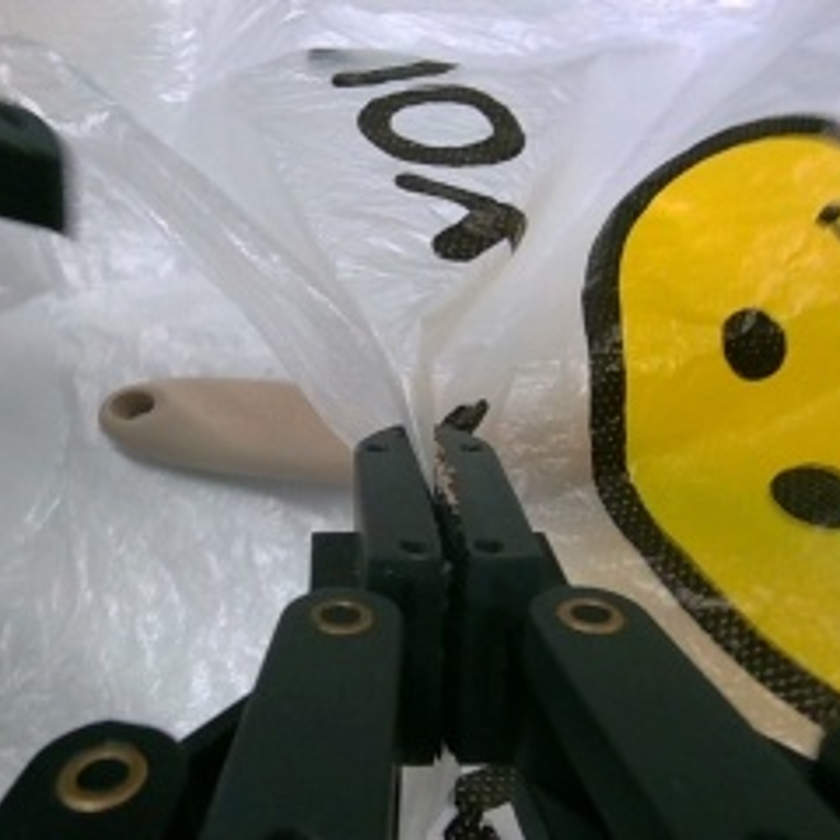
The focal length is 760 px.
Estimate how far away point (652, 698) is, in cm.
5.6
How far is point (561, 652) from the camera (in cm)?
6.2
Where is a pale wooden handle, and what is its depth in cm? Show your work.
Location: (229, 428)
Edge pixels: (223, 475), (230, 378)
Size in pixels = sqrt((230 - 223)^2 + (475 - 378)^2) = 97 px
Real size ≈ 2.4 cm
Distance = focal length * real size / size in pixels = 760 * 2.4 / 97 = 18.8 cm
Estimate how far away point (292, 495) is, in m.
0.175
